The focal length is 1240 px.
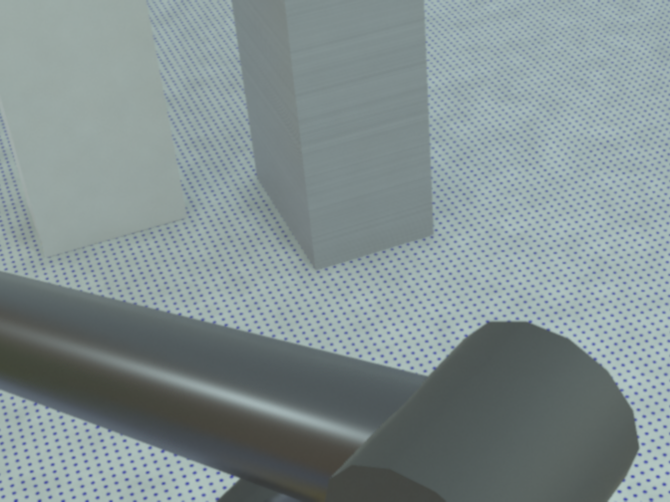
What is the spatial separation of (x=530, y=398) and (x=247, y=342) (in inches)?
3.82

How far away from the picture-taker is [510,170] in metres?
2.429

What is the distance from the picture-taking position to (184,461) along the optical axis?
188.4 cm

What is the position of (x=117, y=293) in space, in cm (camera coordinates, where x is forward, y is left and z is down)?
(222.3, 38.7, 7.5)

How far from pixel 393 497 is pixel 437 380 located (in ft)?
0.112

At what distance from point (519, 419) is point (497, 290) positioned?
73.89 inches

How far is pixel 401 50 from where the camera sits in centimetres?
203.2

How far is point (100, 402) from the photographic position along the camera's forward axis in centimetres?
38.2

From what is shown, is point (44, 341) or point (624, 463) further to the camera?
point (44, 341)

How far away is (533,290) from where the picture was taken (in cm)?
213.5

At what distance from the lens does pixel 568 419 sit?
286mm

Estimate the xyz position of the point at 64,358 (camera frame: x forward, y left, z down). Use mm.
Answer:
(394, 85, 34)

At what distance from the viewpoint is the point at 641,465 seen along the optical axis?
1801 mm

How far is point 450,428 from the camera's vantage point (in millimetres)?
279

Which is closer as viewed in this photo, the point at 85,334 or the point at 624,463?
the point at 624,463

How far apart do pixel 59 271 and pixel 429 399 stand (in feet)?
6.774

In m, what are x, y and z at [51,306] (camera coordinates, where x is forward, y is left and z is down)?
(0.413, 0.093, 0.018)

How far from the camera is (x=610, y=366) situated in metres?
1.971

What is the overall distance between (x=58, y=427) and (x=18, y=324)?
1.603m

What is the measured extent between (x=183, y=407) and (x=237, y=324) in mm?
1784
